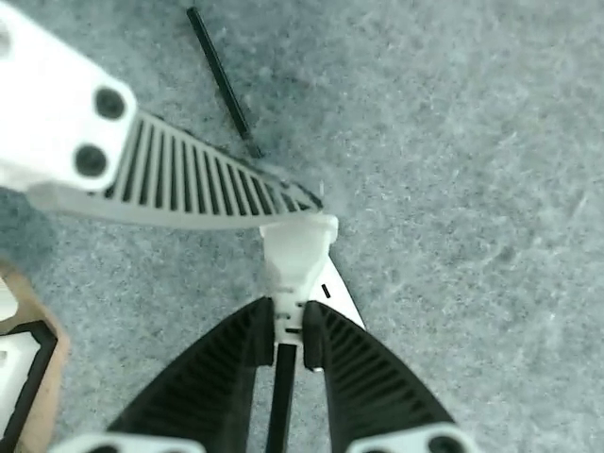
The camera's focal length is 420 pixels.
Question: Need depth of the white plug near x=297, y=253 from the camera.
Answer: 12.7 cm

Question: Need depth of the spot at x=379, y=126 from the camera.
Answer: 21.4 cm

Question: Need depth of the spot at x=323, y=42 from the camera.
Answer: 21.4 cm

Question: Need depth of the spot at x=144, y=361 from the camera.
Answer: 19.9 cm

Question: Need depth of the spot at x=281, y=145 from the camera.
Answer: 21.0 cm

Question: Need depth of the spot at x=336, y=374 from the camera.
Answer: 9.8 cm

